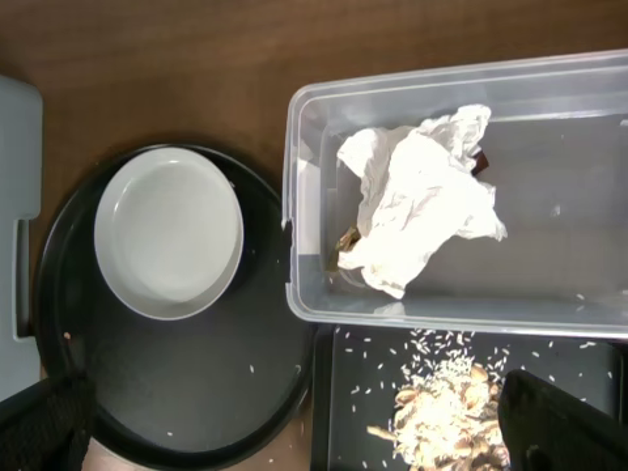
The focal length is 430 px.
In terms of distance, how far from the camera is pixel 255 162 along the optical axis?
458mm

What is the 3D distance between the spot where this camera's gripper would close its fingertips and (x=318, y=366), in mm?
341

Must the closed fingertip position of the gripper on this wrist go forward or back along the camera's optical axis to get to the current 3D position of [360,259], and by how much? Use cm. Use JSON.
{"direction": "forward", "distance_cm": 27.5}

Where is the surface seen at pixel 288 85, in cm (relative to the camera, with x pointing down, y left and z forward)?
(-16.0, 2.8, 45.2)

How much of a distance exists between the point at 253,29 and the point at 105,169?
0.763ft

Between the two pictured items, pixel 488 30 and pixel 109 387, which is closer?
pixel 488 30

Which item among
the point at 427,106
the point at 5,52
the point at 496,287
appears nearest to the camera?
the point at 427,106

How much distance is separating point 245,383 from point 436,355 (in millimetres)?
198

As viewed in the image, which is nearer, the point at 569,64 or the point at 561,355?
the point at 569,64

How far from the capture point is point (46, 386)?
0.077 m

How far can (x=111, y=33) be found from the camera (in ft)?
1.676

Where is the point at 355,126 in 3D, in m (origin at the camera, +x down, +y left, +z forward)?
(-0.105, -0.039, 0.409)

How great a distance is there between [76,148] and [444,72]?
1.449ft

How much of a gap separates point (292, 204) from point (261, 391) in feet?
0.718

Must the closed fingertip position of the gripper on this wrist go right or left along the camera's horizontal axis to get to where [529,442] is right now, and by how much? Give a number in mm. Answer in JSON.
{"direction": "right", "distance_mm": 47}

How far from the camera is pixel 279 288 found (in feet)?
1.452

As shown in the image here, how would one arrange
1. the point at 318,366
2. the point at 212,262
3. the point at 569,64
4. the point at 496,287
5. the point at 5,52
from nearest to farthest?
the point at 569,64
the point at 496,287
the point at 318,366
the point at 212,262
the point at 5,52

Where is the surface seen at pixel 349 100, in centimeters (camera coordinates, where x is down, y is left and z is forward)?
(-10.9, -2.9, 34.4)

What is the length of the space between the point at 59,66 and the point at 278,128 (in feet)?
1.037

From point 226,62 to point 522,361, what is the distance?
0.427 meters

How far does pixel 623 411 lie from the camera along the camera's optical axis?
368 mm

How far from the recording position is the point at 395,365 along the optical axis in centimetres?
41.2

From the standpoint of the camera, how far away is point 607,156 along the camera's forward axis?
0.376 metres

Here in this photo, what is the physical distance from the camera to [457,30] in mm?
414

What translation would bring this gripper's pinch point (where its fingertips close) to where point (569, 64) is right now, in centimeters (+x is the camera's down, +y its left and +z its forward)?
(-15.3, -18.1, 20.4)

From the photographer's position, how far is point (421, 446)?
1.314ft

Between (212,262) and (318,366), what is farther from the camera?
(212,262)
